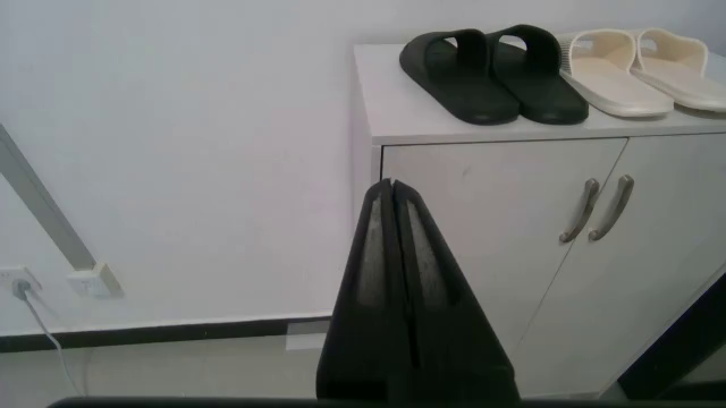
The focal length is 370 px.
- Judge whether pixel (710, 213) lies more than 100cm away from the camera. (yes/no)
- no
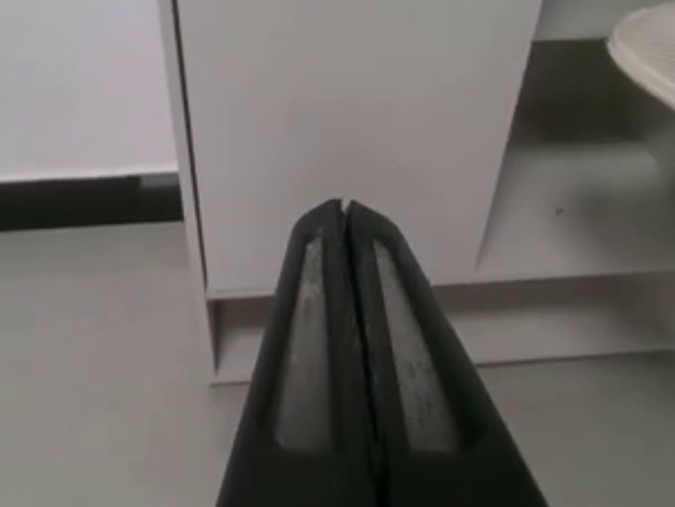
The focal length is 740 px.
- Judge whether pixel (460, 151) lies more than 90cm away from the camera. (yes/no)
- no
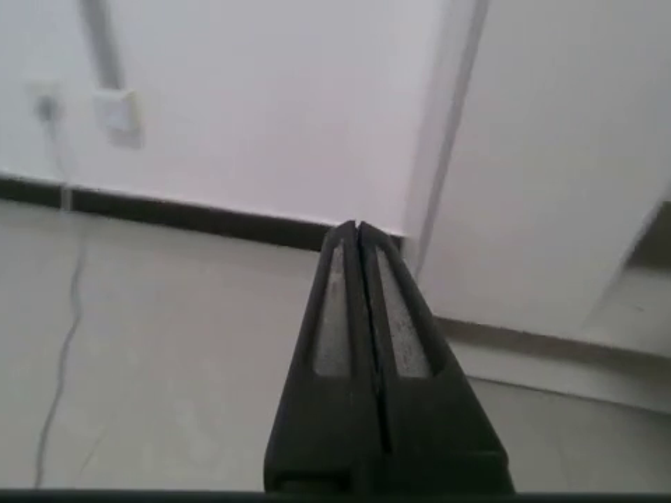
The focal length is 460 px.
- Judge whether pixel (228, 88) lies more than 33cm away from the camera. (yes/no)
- yes
